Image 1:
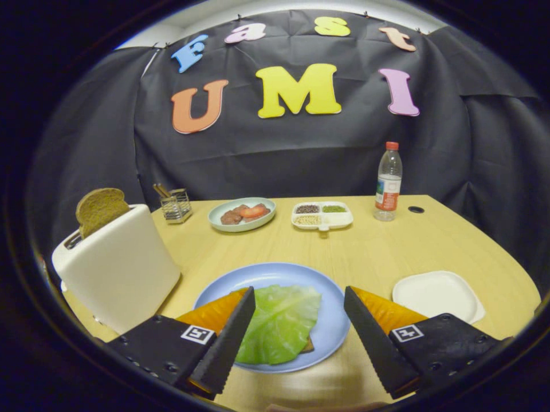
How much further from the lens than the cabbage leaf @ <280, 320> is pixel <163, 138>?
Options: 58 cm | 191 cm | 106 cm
58 cm
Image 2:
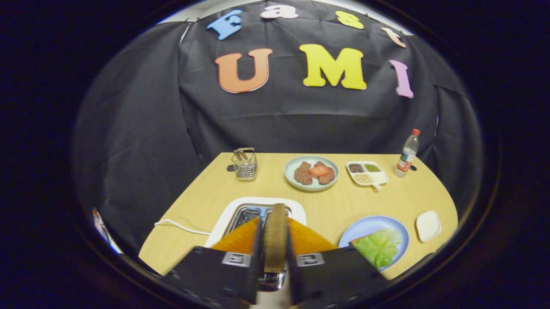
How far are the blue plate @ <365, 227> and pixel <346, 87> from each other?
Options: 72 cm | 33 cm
72 cm
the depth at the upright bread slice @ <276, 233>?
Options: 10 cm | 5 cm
10 cm
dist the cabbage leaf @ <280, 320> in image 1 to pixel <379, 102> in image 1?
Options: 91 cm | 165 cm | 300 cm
91 cm
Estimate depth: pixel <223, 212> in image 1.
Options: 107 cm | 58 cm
58 cm
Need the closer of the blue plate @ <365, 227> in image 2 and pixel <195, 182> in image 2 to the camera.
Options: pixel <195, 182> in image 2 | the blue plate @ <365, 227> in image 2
the blue plate @ <365, 227> in image 2
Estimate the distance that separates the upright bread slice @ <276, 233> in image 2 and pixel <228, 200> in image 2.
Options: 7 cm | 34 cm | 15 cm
34 cm
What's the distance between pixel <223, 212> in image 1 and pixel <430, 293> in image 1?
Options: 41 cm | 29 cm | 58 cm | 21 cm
58 cm
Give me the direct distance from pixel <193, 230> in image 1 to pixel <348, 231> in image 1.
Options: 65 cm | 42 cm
42 cm
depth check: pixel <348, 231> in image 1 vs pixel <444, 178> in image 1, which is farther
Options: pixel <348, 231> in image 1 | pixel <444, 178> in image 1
pixel <444, 178> in image 1
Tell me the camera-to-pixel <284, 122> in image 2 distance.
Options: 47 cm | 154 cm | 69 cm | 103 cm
69 cm
